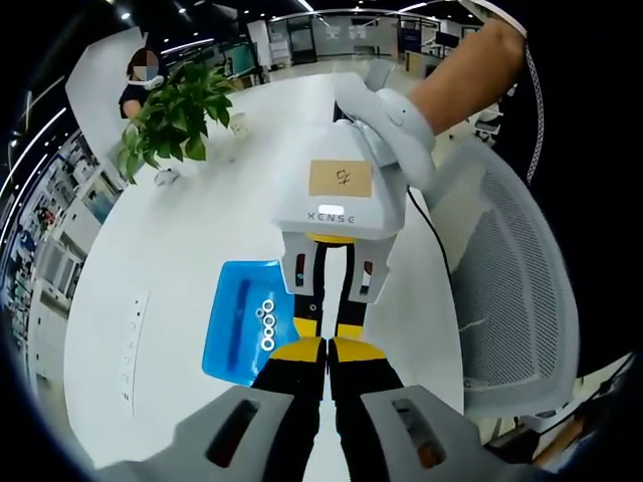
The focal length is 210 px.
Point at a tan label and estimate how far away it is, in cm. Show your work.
Pixel: (334, 178)
Endpoints: (309, 177), (371, 179)
Span in the image = sqrt((371 - 309)^2 + (179 - 177)^2) = 62 px
Physical span: about 2.5 cm
Distance = focal length * physical span / span in the image = 210 * 2.5 / 62 = 8.5 cm
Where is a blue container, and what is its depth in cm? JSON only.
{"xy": [235, 356], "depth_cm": 25.4}
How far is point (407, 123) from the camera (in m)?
0.073
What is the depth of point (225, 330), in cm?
26.1
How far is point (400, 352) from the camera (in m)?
0.241
